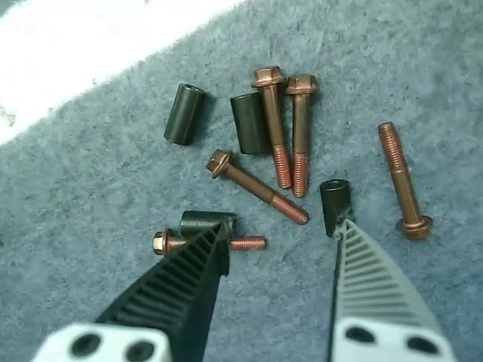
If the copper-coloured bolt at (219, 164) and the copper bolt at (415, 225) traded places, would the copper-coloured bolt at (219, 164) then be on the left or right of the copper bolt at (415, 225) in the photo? right
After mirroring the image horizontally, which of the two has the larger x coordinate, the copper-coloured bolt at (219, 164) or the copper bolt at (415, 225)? the copper-coloured bolt
